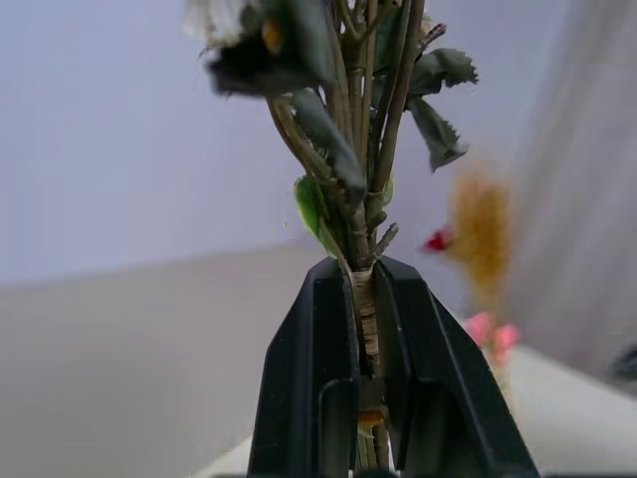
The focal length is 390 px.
1. Where along the depth axis is the spot at pixel (381, 218), counting from the camera?
3.5 in
2. I'd like the distance from the camera to the dark stems located at (362, 250).
3.5 in
3. How far off is the spot at pixel (376, 50) from whoever took this picture?
3.2 in
4. what depth is the spot at pixel (314, 220) at
3.5 in
